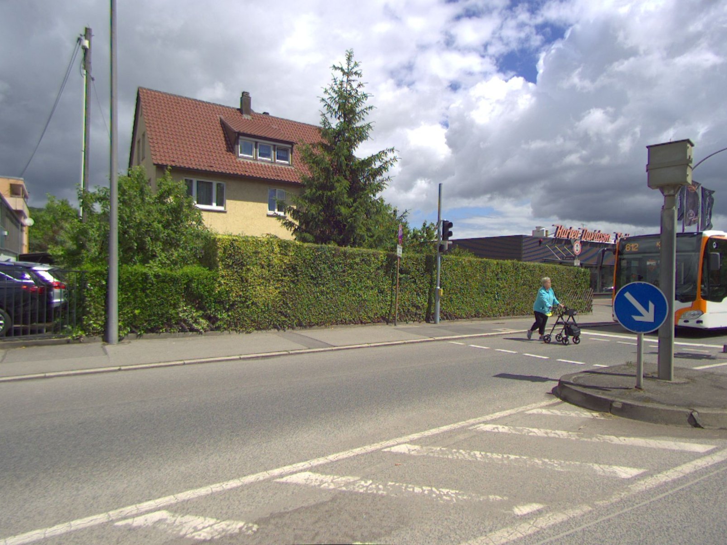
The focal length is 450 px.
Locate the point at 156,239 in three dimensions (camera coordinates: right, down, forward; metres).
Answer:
(-4.82, -0.73, 10.21)

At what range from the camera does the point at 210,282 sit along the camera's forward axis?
9.99 meters

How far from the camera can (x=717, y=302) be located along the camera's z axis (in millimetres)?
13488

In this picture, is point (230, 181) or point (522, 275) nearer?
point (522, 275)

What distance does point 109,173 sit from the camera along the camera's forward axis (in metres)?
8.62

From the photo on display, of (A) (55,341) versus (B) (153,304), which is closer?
(A) (55,341)

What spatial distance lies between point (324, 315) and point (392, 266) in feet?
8.84

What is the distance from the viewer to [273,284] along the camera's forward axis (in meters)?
10.9

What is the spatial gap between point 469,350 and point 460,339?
1809 mm

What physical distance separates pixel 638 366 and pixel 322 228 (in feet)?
37.4

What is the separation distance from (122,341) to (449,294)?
985 cm

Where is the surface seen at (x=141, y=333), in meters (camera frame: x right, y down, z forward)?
(-4.66, 1.24, 9.21)

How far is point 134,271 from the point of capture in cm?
899

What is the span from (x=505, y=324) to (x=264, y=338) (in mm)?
7803

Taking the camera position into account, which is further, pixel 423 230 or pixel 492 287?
pixel 423 230

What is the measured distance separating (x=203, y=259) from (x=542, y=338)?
8.51 meters

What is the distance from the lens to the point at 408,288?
13683 mm

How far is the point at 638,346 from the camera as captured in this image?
33.0 feet

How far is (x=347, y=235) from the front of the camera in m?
15.6

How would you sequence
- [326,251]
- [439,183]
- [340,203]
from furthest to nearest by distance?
[340,203], [439,183], [326,251]

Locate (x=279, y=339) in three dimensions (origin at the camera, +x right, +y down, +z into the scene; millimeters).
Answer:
(-1821, 1385, 9579)

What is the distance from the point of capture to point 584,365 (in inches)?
307

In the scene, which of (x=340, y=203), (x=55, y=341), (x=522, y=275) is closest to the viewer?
(x=55, y=341)
